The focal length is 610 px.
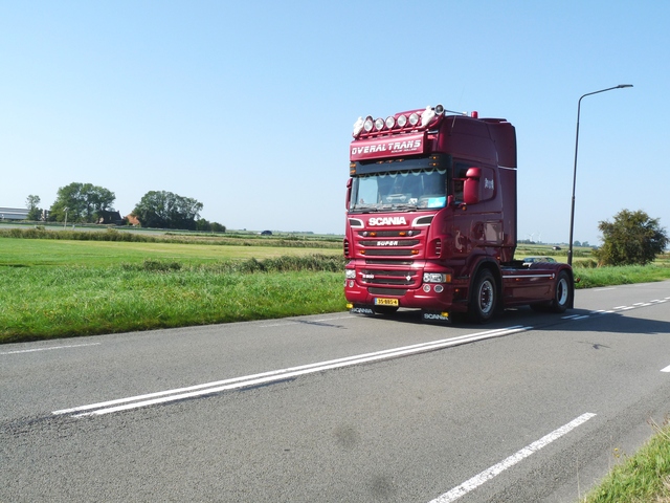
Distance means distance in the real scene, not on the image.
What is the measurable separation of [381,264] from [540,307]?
546cm

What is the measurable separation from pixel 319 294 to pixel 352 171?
13.6 feet

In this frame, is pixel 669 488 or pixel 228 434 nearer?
pixel 669 488

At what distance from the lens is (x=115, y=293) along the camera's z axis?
13648mm

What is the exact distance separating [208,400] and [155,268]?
987 inches

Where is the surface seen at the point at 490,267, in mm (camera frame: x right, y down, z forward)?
(3127, 326, 12312)

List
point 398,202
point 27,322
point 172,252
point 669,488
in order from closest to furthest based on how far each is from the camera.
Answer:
point 669,488
point 27,322
point 398,202
point 172,252

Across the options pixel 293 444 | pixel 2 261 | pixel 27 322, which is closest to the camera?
pixel 293 444

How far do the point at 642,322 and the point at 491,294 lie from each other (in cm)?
379

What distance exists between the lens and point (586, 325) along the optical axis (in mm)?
12547

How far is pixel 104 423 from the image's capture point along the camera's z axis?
4.77 metres

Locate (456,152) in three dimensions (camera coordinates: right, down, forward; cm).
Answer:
(229, -185, 1147)

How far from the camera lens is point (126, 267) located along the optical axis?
30.0m

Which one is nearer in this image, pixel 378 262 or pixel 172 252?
pixel 378 262

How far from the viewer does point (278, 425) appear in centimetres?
492

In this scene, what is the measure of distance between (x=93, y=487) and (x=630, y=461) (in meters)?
3.41

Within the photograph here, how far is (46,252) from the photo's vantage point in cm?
4691

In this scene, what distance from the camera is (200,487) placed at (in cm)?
365

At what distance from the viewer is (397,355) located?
8164mm

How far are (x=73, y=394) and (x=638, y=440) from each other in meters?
4.87

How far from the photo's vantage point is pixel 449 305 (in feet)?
36.6

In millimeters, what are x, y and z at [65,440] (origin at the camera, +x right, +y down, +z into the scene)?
(-1917, 1344, 4352)

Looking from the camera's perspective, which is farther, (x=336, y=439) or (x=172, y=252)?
(x=172, y=252)
